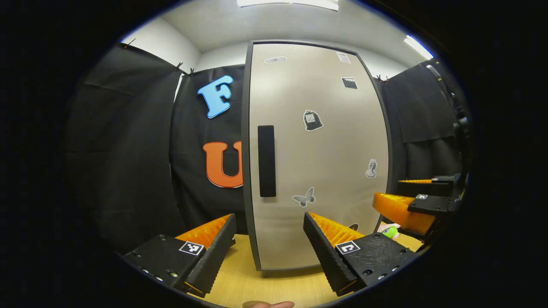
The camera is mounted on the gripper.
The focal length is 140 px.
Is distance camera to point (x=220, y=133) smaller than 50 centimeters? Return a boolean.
false
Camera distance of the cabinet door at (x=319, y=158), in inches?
10.3
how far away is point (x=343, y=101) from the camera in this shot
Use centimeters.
27.0
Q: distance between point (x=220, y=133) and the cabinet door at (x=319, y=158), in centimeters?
63.7
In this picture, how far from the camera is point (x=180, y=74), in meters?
0.651
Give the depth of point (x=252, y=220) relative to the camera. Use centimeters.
26.3
